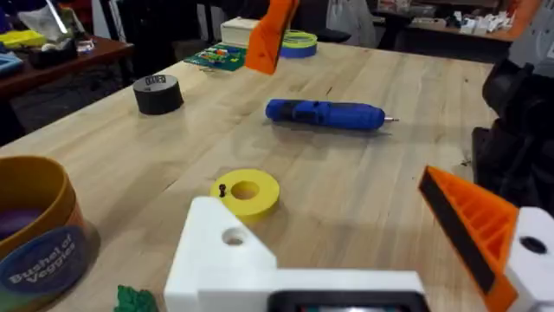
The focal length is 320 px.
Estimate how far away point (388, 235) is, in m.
0.366
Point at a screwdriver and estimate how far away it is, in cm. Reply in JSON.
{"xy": [358, 116], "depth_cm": 52.9}
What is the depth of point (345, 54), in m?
0.896
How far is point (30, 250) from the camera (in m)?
0.258
